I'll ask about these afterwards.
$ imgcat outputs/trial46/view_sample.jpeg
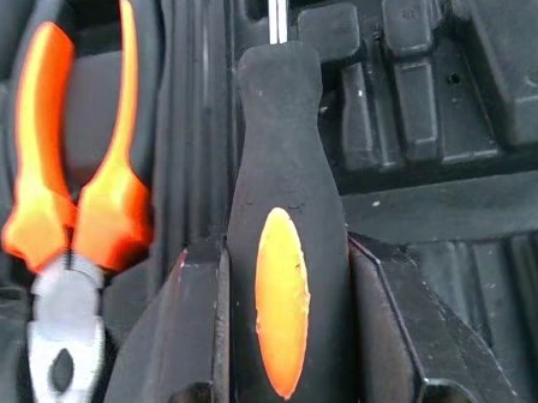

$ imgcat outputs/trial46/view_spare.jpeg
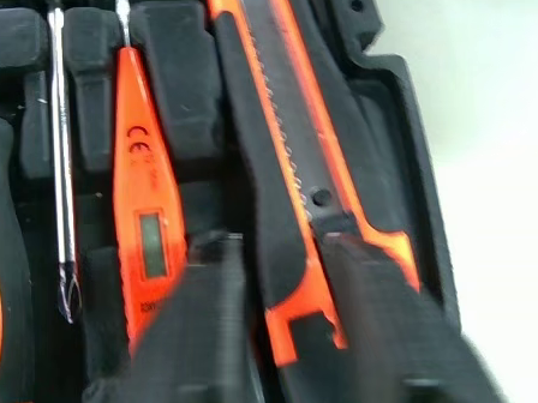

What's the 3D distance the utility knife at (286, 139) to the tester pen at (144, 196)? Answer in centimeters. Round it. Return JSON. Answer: {"answer_cm": 4}
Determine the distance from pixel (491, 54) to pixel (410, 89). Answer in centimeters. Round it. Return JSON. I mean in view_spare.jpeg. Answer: {"answer_cm": 7}
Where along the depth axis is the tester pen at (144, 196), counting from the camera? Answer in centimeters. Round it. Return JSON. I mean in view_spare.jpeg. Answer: {"answer_cm": 12}
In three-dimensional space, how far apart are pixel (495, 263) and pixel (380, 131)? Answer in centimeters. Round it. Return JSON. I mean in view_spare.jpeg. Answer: {"answer_cm": 6}
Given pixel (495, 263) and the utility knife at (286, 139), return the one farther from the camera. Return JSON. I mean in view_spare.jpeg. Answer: {"answer": "pixel (495, 263)"}
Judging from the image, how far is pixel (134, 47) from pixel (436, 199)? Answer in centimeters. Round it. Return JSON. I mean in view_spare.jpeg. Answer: {"answer_cm": 10}
